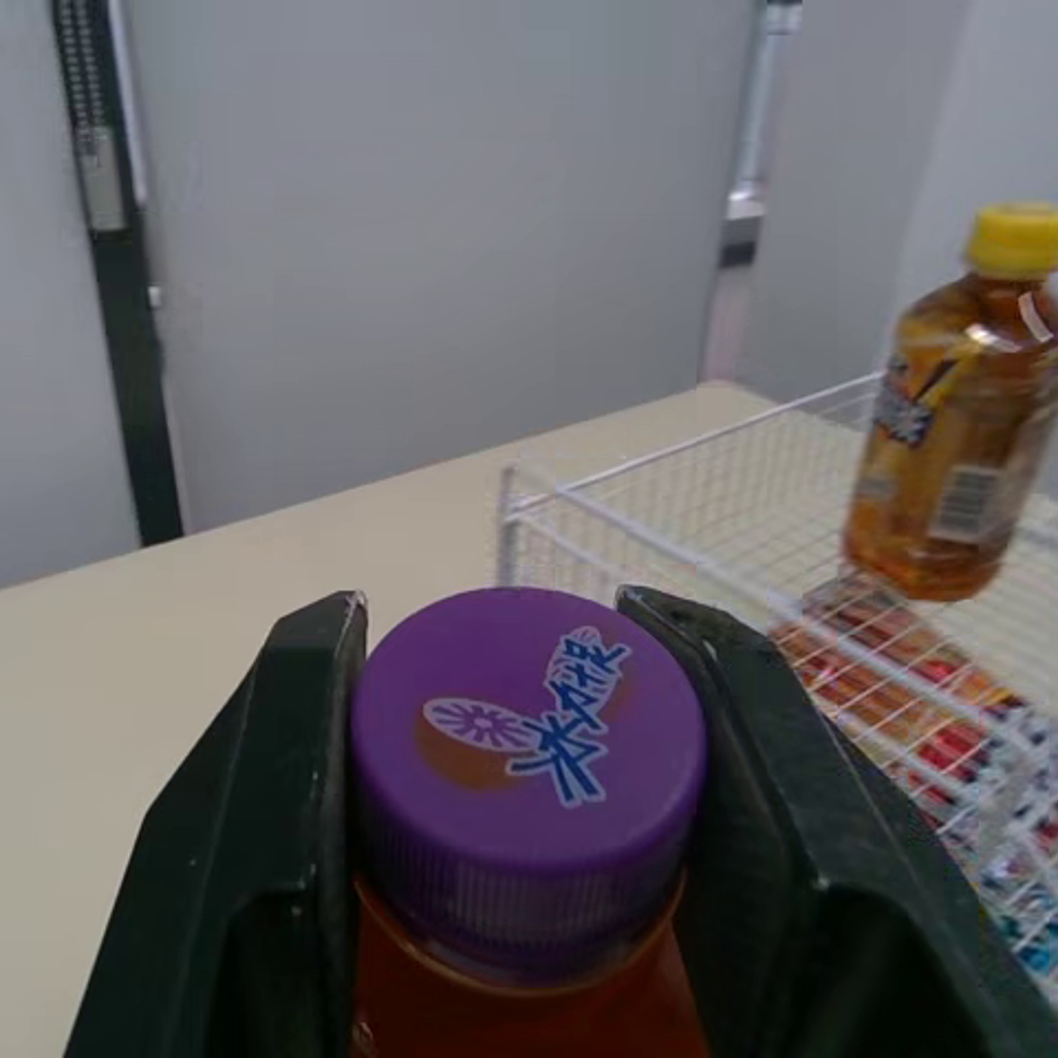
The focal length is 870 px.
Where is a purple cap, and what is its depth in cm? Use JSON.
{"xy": [530, 728], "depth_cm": 7.2}
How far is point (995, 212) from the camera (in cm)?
30.2
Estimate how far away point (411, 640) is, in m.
0.081
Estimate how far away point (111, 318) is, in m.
0.731
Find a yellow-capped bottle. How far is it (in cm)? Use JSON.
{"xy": [984, 362], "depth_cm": 30.3}
